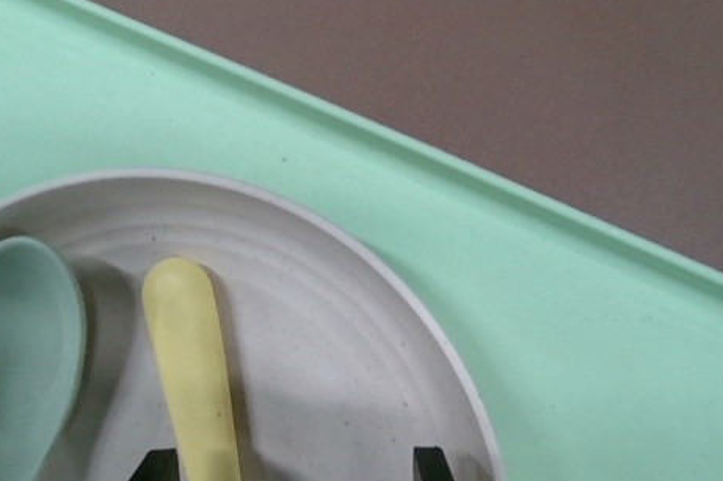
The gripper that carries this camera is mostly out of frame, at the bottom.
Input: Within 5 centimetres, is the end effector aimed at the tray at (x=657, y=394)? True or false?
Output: false
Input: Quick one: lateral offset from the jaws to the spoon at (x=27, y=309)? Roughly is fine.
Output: left 8 centimetres
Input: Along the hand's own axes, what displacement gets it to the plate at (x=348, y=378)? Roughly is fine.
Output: right 1 centimetre, up 2 centimetres, forward 2 centimetres
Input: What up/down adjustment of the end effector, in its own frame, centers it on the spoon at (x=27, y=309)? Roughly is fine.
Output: up 4 centimetres
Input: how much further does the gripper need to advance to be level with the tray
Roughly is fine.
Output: 1 centimetre
